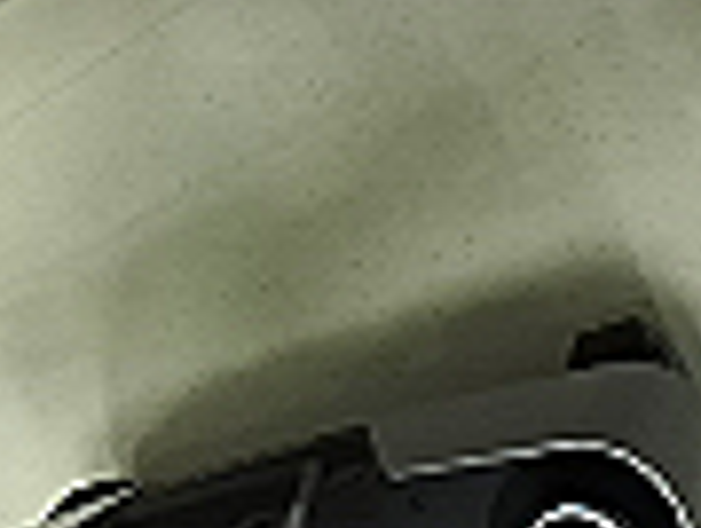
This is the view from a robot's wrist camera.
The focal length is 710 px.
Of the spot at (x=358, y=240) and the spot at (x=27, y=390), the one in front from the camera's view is the spot at (x=358, y=240).
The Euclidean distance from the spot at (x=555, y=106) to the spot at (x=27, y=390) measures 73.6 centimetres.
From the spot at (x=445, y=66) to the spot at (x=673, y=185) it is 23.9 centimetres.
